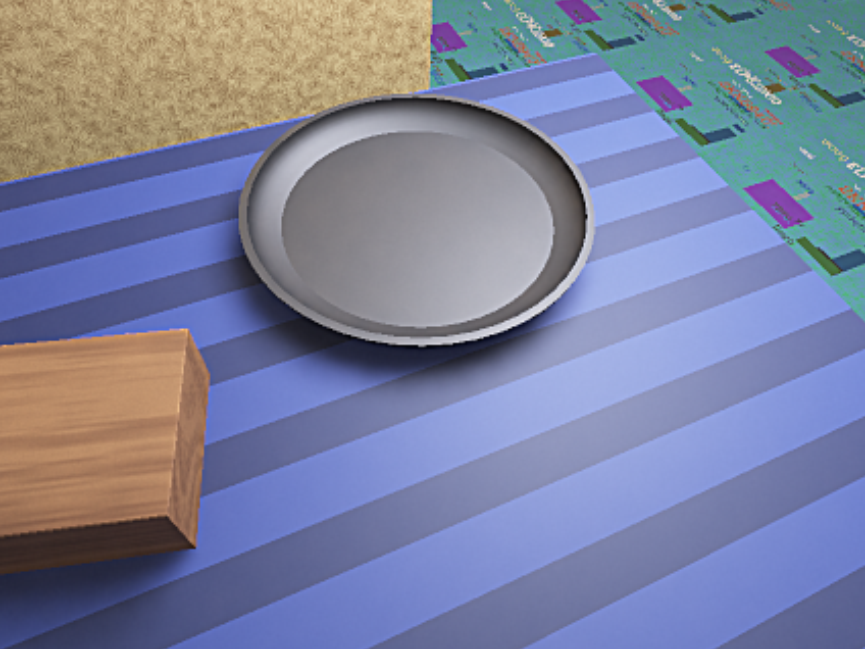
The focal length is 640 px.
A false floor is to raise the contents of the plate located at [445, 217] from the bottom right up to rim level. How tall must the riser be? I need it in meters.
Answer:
0.013
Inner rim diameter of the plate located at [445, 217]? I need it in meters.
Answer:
0.178
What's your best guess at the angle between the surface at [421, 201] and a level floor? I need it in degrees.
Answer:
0
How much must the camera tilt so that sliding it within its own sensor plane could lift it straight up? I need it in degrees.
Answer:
55
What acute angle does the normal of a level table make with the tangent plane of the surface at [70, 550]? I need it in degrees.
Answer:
0
